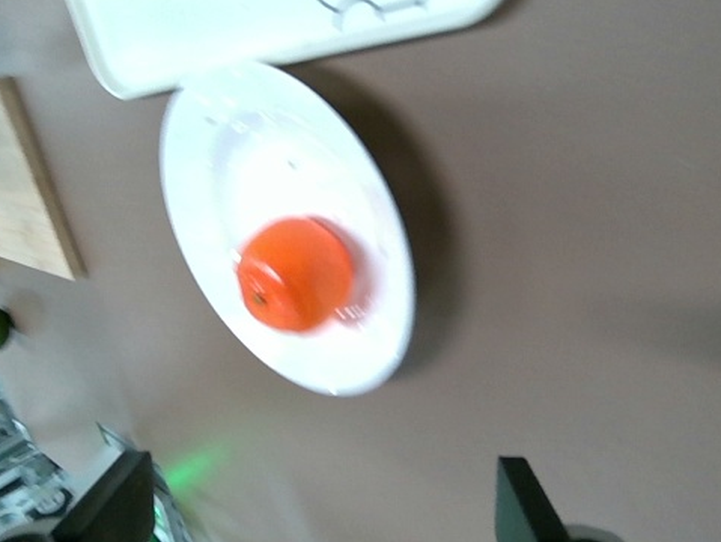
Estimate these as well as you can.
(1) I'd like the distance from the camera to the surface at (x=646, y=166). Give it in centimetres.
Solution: 23.9 centimetres
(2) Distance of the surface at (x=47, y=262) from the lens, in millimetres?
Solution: 730 millimetres
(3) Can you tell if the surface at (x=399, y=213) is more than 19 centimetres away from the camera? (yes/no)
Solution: Yes
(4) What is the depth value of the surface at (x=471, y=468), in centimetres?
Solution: 39.1 centimetres
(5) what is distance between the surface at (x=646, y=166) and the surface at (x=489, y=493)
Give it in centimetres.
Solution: 24.4 centimetres
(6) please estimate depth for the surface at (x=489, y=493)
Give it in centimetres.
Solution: 38.8 centimetres
